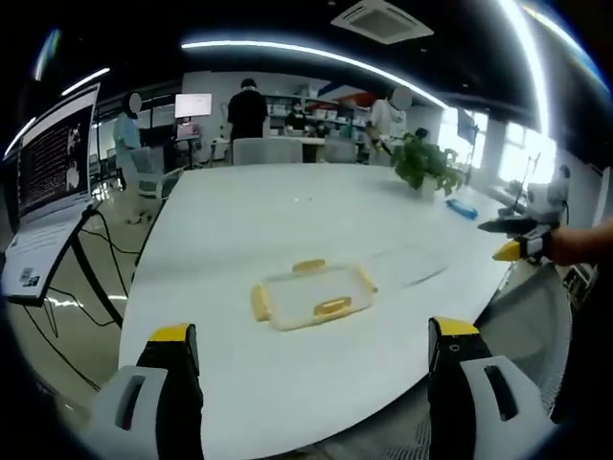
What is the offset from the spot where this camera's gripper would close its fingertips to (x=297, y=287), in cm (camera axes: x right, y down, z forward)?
(-2.3, 4.7, 20.3)

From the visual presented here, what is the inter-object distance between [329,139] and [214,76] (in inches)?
145.98

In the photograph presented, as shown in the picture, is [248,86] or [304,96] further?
[304,96]

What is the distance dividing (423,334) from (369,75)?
5.877 metres

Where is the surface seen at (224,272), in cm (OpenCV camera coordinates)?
(-16.0, 7.9, 33.9)

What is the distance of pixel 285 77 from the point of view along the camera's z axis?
415.2 cm

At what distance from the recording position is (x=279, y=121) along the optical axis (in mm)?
4651

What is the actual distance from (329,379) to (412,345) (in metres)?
0.133

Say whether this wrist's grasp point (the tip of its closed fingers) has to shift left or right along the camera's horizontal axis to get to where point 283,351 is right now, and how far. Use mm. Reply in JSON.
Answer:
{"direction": "left", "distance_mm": 35}

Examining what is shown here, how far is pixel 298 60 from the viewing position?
11.832 ft

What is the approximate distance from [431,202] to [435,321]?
36.00 inches

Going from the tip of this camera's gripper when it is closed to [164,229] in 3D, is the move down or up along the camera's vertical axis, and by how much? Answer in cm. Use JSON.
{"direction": "up", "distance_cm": 4.9}

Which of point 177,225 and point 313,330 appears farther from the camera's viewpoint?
point 177,225

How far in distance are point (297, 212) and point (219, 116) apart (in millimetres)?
4705

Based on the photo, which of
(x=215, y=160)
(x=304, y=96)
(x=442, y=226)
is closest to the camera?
(x=442, y=226)

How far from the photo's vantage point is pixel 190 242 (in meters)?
0.400

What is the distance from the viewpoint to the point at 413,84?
3680 mm

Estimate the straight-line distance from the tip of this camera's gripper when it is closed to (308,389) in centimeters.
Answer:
14.6

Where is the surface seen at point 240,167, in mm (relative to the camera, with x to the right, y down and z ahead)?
(-402, -347, 1055)

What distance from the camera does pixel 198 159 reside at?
383.3cm

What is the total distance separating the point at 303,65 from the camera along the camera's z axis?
3826 millimetres

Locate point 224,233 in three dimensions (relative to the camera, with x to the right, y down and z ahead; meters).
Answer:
(-0.208, 0.010, 0.450)

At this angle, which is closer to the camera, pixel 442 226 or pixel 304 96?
pixel 442 226

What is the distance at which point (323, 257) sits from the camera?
412 mm

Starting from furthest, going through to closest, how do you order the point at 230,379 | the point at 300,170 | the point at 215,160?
the point at 215,160 > the point at 300,170 > the point at 230,379

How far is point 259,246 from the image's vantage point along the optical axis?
16.59 inches

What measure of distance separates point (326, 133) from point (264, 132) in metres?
3.215
